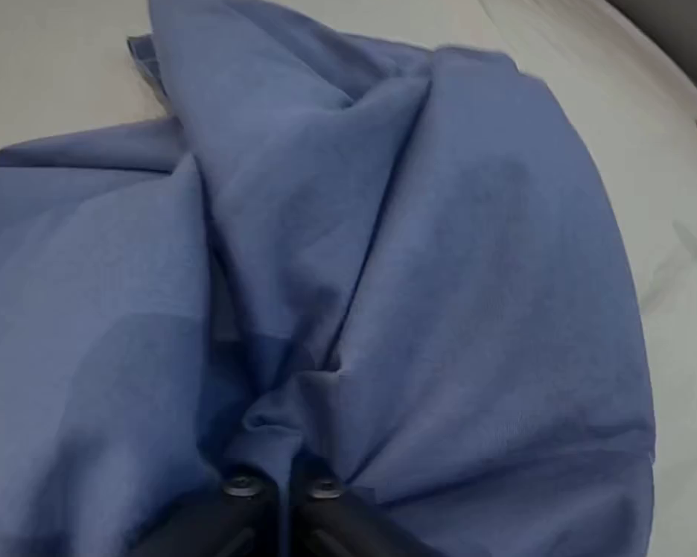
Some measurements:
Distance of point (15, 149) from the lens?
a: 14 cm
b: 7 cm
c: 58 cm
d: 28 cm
a: 14 cm

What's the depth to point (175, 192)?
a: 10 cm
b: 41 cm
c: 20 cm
a: 10 cm

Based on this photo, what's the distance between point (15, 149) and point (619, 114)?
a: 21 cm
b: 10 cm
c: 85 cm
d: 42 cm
d: 42 cm

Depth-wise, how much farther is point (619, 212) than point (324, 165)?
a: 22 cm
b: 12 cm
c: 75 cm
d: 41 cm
b: 12 cm

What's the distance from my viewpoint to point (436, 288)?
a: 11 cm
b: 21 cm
a: 11 cm

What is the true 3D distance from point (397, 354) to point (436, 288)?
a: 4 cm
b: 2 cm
b: 2 cm

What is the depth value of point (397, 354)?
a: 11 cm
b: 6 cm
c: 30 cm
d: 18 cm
a: 11 cm

